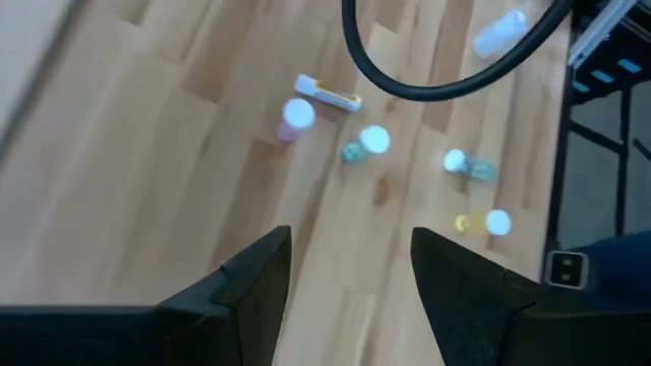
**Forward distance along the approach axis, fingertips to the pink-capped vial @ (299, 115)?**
0.198 metres along the approach axis.

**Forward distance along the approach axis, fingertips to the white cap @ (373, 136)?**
0.212 metres along the approach axis.

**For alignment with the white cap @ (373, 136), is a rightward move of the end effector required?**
yes

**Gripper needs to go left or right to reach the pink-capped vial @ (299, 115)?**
My answer: left.

